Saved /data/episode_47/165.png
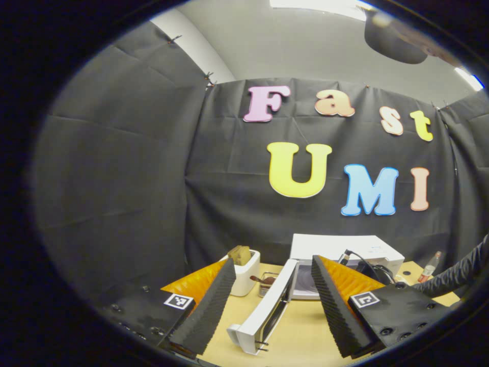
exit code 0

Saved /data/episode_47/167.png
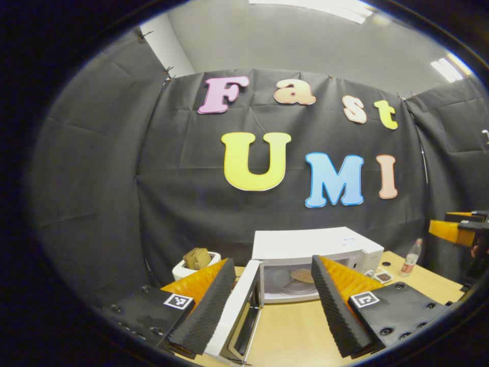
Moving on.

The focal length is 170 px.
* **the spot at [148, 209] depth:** 76.2 cm
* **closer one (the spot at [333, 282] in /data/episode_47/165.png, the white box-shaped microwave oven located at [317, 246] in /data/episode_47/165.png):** The spot at [333, 282] in /data/episode_47/165.png
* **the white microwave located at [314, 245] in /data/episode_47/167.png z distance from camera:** 45.9 cm
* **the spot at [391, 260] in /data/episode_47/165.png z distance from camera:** 32.3 cm
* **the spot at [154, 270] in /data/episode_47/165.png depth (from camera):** 66.5 cm
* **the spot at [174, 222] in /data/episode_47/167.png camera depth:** 76.3 cm
